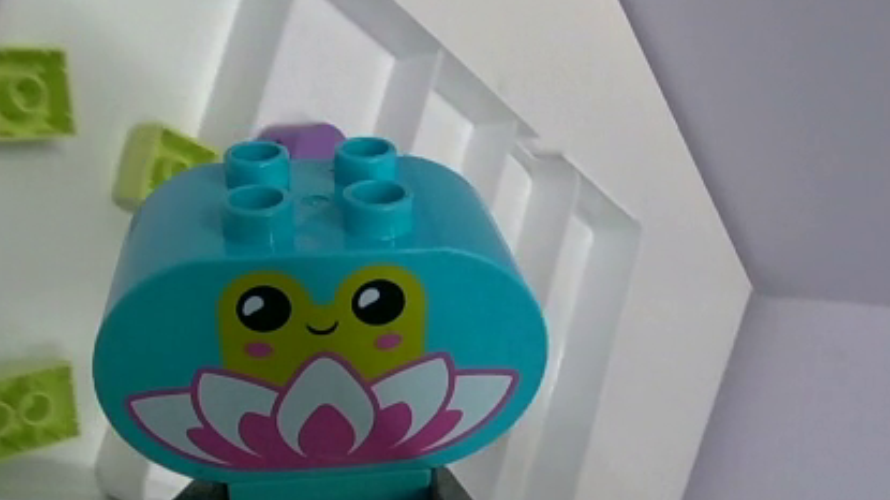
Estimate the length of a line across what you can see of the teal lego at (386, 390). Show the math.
Real size ≈ 5.7 cm
Endpoints: (186, 475), (544, 324)
Size in the image = √((544 - 186)² + (475 - 324)²) = 389 px
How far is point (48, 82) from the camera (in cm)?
30.3
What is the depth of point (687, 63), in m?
0.67
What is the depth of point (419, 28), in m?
0.42
